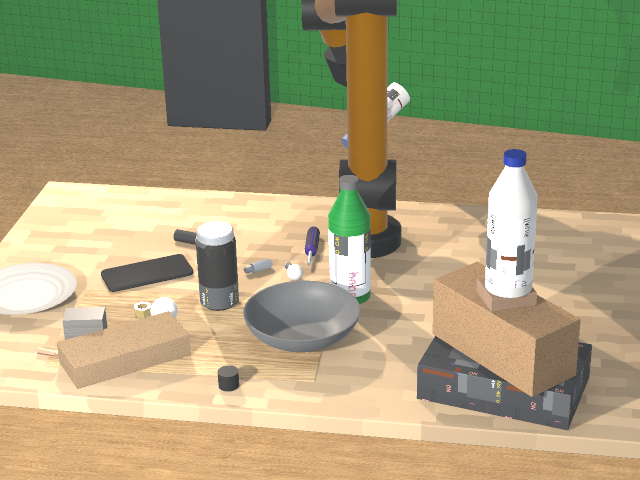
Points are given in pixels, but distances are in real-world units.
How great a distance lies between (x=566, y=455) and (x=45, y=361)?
5.126 ft

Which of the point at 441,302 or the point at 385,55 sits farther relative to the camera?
the point at 385,55

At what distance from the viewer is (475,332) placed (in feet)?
6.214

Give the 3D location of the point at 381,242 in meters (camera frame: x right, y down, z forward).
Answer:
(0.105, 0.004, 2.296)

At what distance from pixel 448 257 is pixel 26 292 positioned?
0.712 meters

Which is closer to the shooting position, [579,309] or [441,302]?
[441,302]

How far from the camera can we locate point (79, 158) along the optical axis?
4.758 metres

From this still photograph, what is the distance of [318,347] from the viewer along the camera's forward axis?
2010 mm

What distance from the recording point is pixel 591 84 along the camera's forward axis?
4.741 m

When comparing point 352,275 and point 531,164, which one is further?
point 531,164

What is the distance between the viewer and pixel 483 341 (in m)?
1.885

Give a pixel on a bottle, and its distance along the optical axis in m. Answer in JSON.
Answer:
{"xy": [511, 229], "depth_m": 1.796}

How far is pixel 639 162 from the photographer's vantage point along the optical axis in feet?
15.188

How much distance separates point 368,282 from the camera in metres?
2.174

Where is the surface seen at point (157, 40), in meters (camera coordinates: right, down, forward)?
(-0.629, -0.772, 5.215)

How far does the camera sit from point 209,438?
10.793 ft

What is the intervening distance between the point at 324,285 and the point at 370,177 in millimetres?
226

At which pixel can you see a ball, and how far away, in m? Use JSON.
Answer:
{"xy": [164, 306], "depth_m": 2.108}

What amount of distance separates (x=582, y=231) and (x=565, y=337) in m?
0.585
